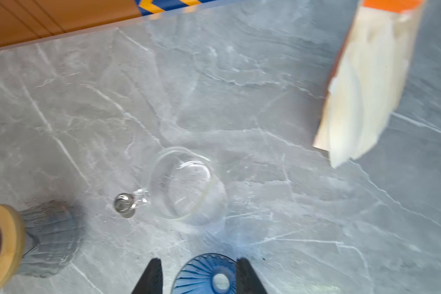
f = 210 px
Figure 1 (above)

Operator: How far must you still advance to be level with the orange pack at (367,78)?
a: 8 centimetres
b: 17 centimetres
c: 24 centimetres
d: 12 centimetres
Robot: b
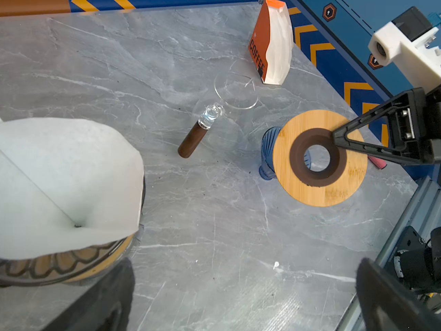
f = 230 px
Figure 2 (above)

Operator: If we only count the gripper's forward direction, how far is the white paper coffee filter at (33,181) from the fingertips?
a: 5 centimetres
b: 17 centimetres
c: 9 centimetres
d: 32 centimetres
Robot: c
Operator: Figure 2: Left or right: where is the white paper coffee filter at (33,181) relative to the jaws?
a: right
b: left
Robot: b
